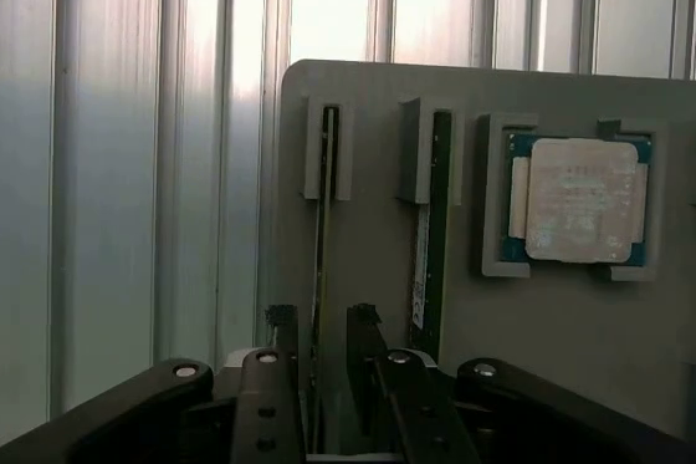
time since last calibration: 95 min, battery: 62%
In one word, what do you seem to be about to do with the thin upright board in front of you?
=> Grasp
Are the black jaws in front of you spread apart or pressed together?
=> Spread apart
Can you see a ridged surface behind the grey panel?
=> Yes, you can
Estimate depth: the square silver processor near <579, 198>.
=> 6.7 inches
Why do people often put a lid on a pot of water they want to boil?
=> A lid traps the heat, so the water boils sooner.
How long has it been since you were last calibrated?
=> It has been 95 minutes since the last calibration.
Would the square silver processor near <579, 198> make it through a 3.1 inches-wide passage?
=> Yes
